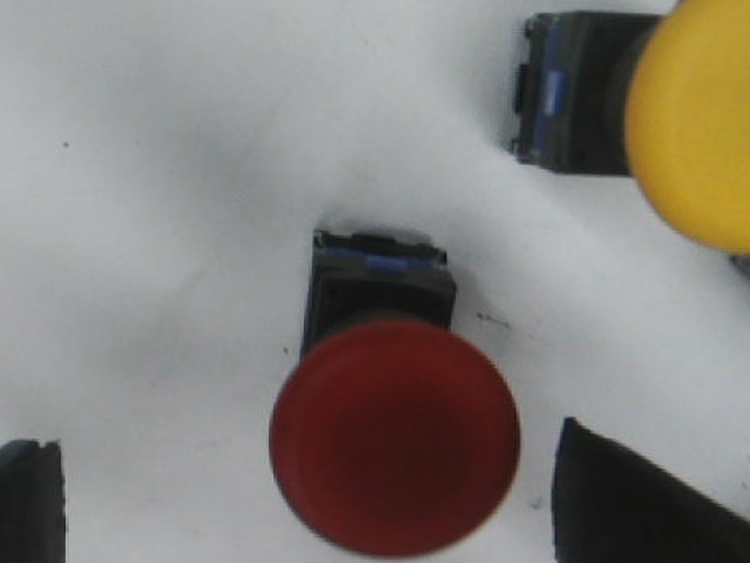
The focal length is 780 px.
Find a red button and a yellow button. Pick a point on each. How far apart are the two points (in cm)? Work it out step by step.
Red button: pixel (395, 424), depth ≈ 11.8 cm
Yellow button: pixel (722, 112), depth ≈ 10.5 cm
Difference in the image plane ≈ 6.0 cm
Depth difference = 11.8 - 10.5 = 1.3 cm
Straight-line distance = sqrt(difference in the image plane^2 + depth difference^2) = sqrt(6.0^2 + 1.3^2) = 6.1 cm
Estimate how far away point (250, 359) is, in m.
0.194
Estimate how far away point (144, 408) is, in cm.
19.8
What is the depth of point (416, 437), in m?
0.118
